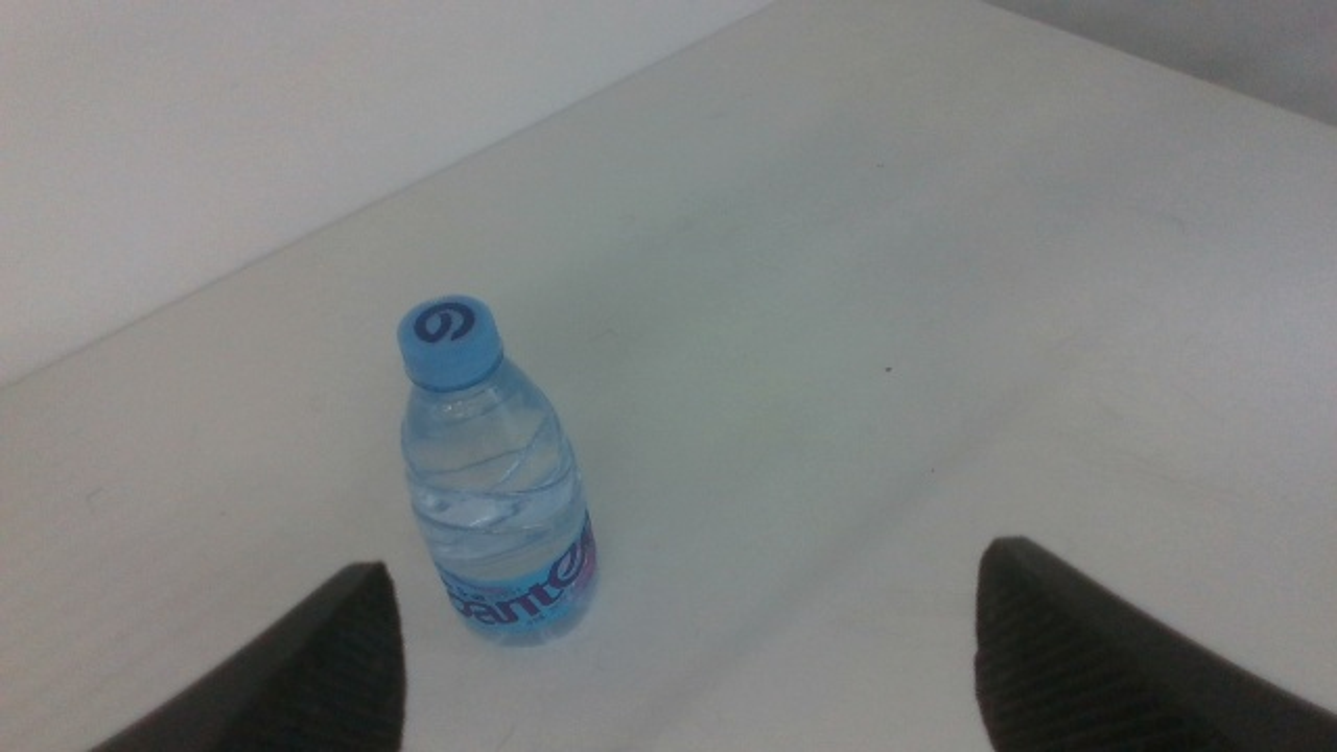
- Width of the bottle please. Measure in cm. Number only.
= 5.7
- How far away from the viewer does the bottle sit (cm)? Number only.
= 30.7
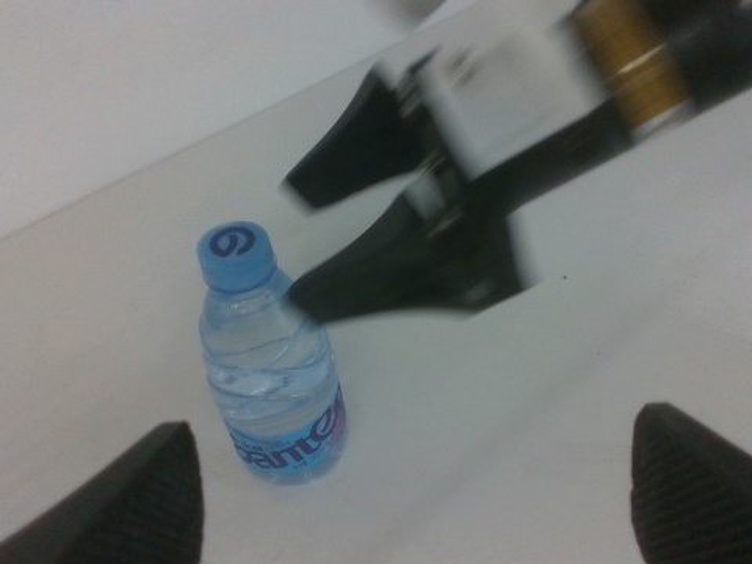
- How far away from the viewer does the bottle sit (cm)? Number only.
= 30.9
